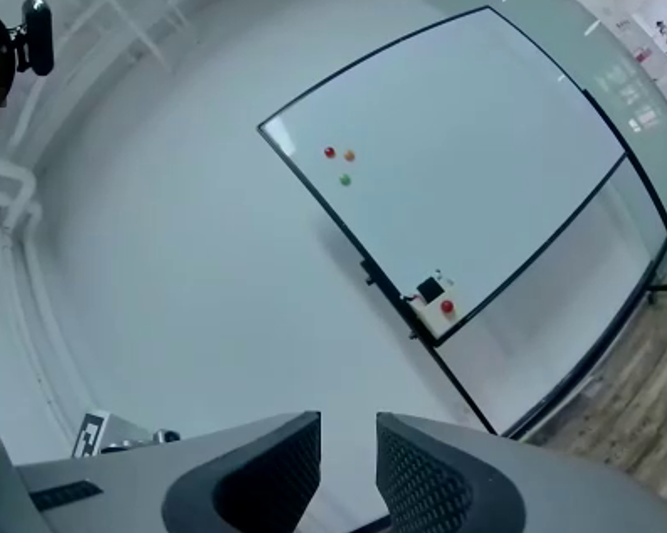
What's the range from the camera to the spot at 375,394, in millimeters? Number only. 1023
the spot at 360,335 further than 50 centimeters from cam Yes
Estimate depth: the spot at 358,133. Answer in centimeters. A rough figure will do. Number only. 75
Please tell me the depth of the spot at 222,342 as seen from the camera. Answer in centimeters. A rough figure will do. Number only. 111
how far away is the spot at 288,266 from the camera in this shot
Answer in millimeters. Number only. 1111
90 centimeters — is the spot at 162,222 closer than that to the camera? No
